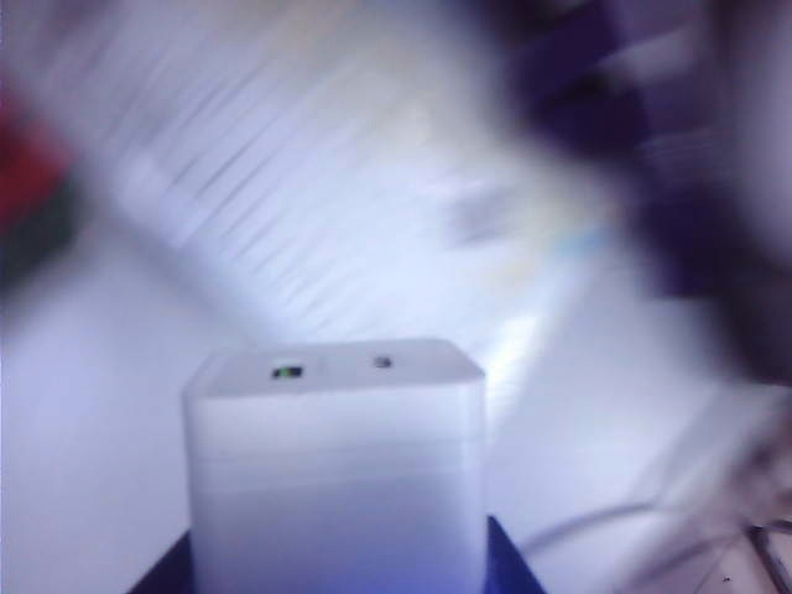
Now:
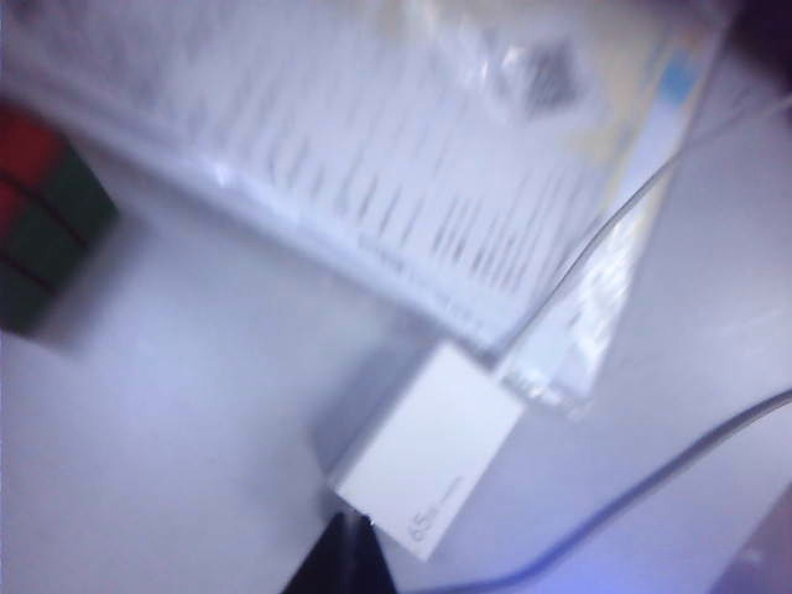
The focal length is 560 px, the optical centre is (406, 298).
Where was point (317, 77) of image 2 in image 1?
[284, 168]
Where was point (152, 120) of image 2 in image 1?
[128, 170]
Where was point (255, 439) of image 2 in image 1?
[149, 477]
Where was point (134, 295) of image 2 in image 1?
[67, 320]
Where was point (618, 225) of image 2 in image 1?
[505, 344]
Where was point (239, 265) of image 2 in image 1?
[174, 312]
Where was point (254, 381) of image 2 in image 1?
[161, 422]
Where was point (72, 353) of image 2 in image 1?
out of view
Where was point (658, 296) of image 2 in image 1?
[527, 409]
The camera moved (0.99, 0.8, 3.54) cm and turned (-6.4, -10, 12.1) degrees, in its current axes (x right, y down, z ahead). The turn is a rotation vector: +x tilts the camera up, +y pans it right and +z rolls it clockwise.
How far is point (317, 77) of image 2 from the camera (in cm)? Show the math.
In image 1: (284, 168)
Lens distortion: small
Without the rotation = (284, 168) rotated by (6.4, 10, -12.1) degrees = (350, 124)
Shift in y = 124 - 77 = 47 px
Pixels from centre = 124 - 298 = -174 px
Depth = (focal length · move down - pixels from centre · move ahead) / shift = (560 · 0.8 - (-174) · 3.54) / 47 = (448 - (-615.96)) / 47 = 1063.96 / 47 = 22.6 cm
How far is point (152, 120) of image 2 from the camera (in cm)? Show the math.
In image 1: (128, 170)
Lens distortion: small
Without the rotation = (128, 170) rotated by (6.4, 10, -12.1) degrees = (210, 163)
Shift in x = 210 - 152 = 58 px
Pixels from centre = 210 - 406 = -196 px
Depth = (focal length · move right - pixels from centre · move ahead) / shift = (560 · 0.99 - (-196) · 3.54) / 58 = (554.4 - (-693.84)) / 58 = 1248.24 / 58 = 21.5 cm
